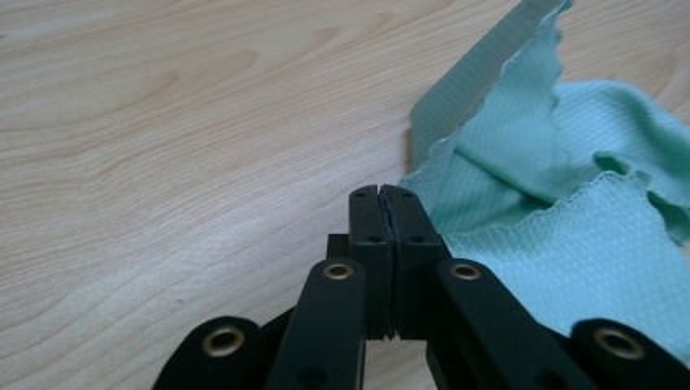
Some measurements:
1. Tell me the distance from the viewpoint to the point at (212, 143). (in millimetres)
165 millimetres.
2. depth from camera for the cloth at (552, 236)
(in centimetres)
15 centimetres.
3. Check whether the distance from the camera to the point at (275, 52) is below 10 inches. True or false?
True.
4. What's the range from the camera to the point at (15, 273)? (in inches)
5 inches.
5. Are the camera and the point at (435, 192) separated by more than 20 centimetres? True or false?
False.
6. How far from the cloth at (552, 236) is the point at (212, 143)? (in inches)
6 inches.
